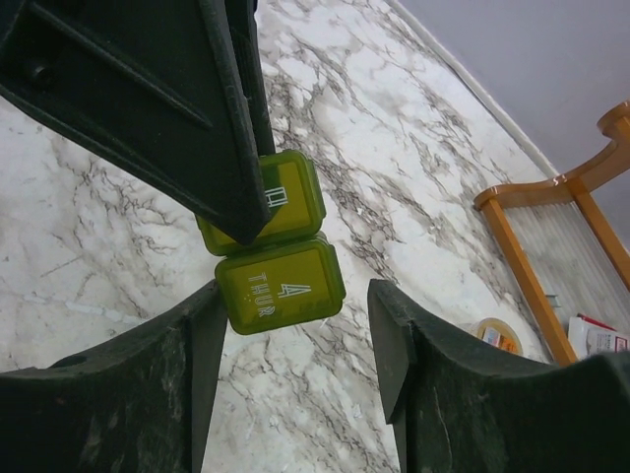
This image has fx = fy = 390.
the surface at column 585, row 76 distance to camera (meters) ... 0.490
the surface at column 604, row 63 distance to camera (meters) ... 0.469
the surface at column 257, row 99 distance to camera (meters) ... 0.141
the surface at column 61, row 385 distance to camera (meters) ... 0.049
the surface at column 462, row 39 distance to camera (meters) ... 0.595
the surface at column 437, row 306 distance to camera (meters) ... 0.378
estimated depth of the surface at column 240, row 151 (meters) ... 0.112
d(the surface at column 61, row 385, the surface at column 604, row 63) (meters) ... 0.616
